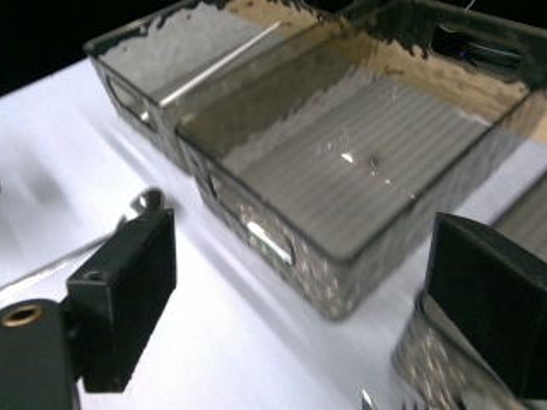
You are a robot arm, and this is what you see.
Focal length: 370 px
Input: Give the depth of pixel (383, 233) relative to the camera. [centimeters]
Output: 18.1
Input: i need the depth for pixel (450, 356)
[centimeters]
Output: 15.2
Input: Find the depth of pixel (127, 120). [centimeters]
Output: 37.9
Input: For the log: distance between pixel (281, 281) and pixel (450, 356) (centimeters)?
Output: 12.2
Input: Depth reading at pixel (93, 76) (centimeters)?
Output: 46.4
